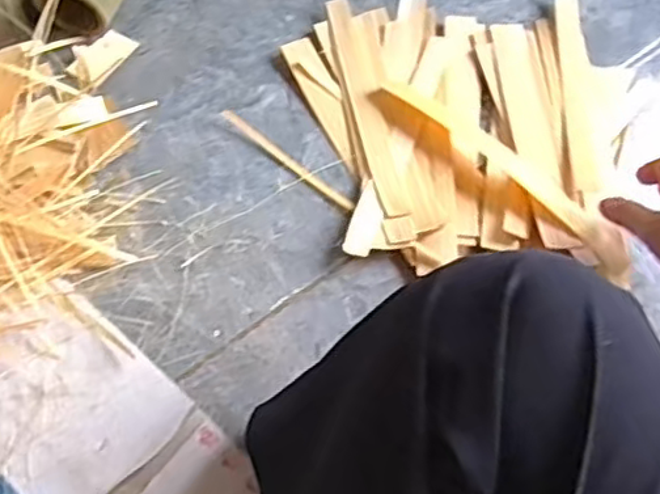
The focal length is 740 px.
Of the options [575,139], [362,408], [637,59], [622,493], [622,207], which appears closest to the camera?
[622,493]

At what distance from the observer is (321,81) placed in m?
0.764

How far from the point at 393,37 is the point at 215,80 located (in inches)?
7.67

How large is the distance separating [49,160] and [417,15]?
0.411m

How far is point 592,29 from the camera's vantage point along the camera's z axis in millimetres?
831

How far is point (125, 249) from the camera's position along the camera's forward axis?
25.87 inches

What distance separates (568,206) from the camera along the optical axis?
69.2 centimetres

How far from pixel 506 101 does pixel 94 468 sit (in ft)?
1.669

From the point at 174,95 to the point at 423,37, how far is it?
269 millimetres

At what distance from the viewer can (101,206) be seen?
0.672 metres

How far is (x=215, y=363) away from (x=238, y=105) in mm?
269

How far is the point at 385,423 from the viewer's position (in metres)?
0.436

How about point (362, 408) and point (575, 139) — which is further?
point (575, 139)

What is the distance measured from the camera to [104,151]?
70.1 cm

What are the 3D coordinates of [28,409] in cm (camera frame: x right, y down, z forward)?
(-24.5, 13.0, 59.6)

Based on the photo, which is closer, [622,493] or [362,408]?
[622,493]

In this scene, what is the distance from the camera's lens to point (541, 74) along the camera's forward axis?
2.554 ft

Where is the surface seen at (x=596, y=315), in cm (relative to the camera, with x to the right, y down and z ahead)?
(13.3, 3.1, 41.6)

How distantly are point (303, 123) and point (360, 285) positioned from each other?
0.178m

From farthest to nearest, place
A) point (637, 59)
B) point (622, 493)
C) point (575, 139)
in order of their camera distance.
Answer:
1. point (637, 59)
2. point (575, 139)
3. point (622, 493)

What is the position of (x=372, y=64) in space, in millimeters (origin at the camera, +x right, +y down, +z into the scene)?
(43, -192, 773)

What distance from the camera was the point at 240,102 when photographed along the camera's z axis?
0.754 metres
